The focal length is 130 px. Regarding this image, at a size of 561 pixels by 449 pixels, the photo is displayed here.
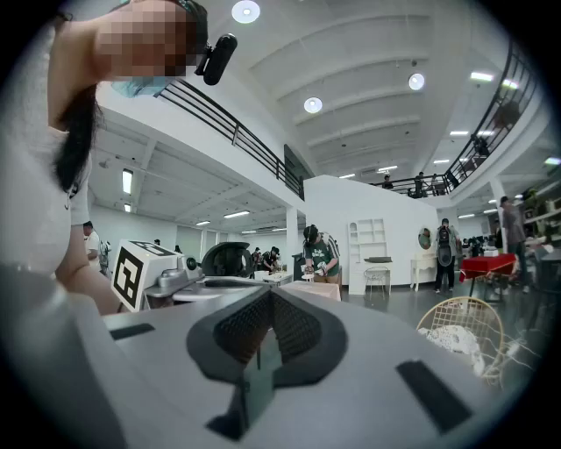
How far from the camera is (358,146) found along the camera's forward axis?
4.315m

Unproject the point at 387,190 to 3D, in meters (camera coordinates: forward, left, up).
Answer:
(2.836, -3.049, 0.872)

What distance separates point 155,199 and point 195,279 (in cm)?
434.1

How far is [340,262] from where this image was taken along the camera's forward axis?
10.419ft

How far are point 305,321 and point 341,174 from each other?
263.41 inches

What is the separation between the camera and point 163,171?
1.973 metres

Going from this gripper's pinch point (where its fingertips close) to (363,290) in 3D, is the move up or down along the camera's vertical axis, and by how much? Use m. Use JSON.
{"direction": "down", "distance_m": 1.508}

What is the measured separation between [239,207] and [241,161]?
201.0 cm

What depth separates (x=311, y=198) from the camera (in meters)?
3.947

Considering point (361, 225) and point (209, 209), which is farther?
point (209, 209)

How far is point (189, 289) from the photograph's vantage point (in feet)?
0.429

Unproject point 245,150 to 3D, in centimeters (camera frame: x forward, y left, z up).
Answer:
(243.4, 55.6, 146.7)

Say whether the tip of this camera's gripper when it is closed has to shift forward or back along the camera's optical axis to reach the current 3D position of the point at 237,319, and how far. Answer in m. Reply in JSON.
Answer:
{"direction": "back", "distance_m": 0.039}

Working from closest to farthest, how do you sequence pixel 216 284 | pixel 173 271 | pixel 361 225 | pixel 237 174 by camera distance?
pixel 173 271, pixel 216 284, pixel 237 174, pixel 361 225

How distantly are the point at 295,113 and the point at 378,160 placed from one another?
4117mm

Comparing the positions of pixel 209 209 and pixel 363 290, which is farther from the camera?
pixel 209 209

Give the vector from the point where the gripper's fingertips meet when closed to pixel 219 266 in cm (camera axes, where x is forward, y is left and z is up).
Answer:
(39.0, 21.0, -11.9)

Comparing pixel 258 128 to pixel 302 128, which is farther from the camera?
pixel 302 128

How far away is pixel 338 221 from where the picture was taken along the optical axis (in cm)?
338.7

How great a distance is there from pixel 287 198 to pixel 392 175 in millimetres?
5409

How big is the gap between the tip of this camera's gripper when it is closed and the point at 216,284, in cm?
10.2

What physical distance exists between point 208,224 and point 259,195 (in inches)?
118.19

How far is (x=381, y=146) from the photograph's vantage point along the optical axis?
3.954 meters

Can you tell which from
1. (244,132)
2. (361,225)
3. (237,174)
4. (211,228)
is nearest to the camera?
(237,174)

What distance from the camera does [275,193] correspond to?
9.238ft

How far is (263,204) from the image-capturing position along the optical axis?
3.858m

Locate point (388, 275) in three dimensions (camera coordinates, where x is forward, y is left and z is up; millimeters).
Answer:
(2274, -2551, -1163)
